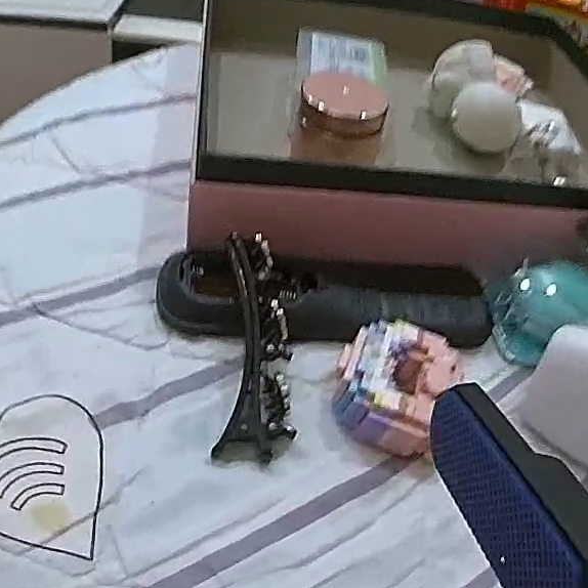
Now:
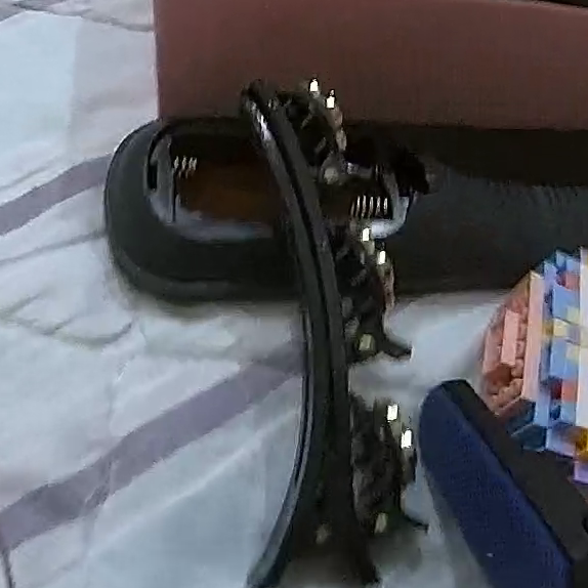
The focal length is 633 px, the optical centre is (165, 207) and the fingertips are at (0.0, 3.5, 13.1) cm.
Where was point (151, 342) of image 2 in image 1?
[174, 350]
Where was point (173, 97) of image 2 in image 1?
[195, 238]
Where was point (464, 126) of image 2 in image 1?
[353, 261]
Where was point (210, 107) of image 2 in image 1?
[212, 244]
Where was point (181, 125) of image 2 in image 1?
[197, 252]
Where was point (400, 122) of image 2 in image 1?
[316, 258]
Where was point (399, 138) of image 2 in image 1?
[309, 266]
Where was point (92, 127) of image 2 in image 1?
[151, 250]
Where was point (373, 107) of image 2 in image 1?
[299, 249]
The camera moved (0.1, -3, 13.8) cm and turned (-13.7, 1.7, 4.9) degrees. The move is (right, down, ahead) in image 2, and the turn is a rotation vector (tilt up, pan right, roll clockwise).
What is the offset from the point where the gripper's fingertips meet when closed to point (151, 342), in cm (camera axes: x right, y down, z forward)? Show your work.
Same point in image 1: (174, 350)
Lens distortion: small
Corrected for the turn = (174, 350) rotated by (13.7, -1.7, -4.9) degrees = (161, 196)
Parallax in y = 196 - 342 = -146 px
Pixels from centre = 196 - 207 = -11 px
Depth = (focal length * move down - pixels from centre * move ahead) / parallax = (633 * (-3) - (-11) * 13.8) / (-146) = (-1899 - (-151.8)) / (-146) = -1747.2 / (-146) = 12.0 cm
Right of the camera = (x - centre x) * depth / focal length = (151 - 165) * 12.0 / 633 = -0.3 cm
Down from the camera = (y - centre y) * depth / focal length = (342 - 207) * 12.0 / 633 = 2.6 cm
From the fingertips = (right, down, depth) - fingertips = (-0.3, 2.6, 12.0) - (0.0, 3.5, 13.1) = (-0.3, -0.9, -1.1) cm
Between the fingers? maybe
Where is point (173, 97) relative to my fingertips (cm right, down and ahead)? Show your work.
Same point in image 1: (195, 238)
Lens distortion: too large to triangulate
Depth by eye: about 13.9 cm
Right of the camera = (x - centre x) * depth / focal length = (173 - 165) * 13.9 / 633 = 0.2 cm
Down from the camera = (y - centre y) * depth / focal length = (97 - 207) * 13.9 / 633 = -2.4 cm
From the fingertips = (right, down, depth) - fingertips = (0.2, -2.4, 13.9) - (0.0, 3.5, 13.1) = (0.2, -5.9, 0.8) cm
Between the fingers? no
